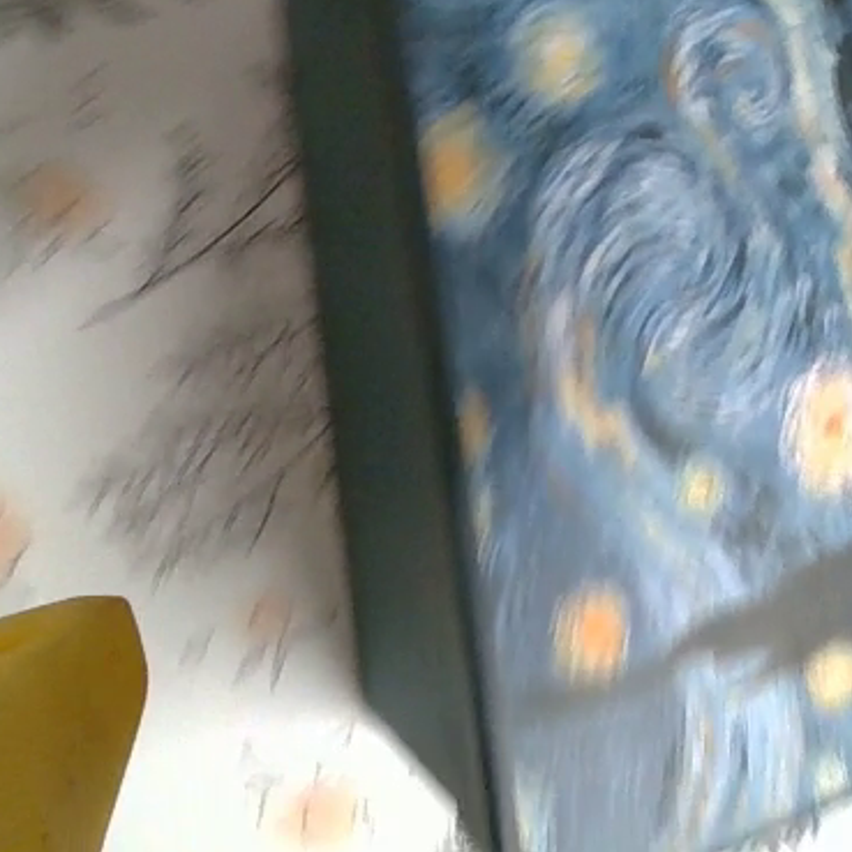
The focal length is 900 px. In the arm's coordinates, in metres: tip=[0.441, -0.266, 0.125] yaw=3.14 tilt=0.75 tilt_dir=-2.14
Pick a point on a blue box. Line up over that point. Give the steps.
Blue box: at (696, 278)
Spot straight below the gripper: (423, 589)
Error right in the picture ≈ 0.042 m
Error up in the picture ≈ 0.045 m
Picture right, in the arm's axes = (cos(yaw), sin(yaw)) = (cos(3.14), sin(3.14)) = (-1.000, 0.002)
Picture up, in the arm's axes = (-sin(yaw), cos(yaw)) = (-0.002, -1.000)
Move = error right * picture right + error up * picture up = 0.042 * (-1.000, 0.002) + 0.045 * (-0.002, -1.000) = (-0.042, -0.045) m
New position = tip + move = (0.441, -0.266) + (-0.042, -0.045) = (0.399, -0.311) m
Length of the move = sqrt((-0.042)^2 + (-0.045)^2) = 0.062 m
Lined up to begin with (within 0.02 m)? 0.062 >= 0.02, so no
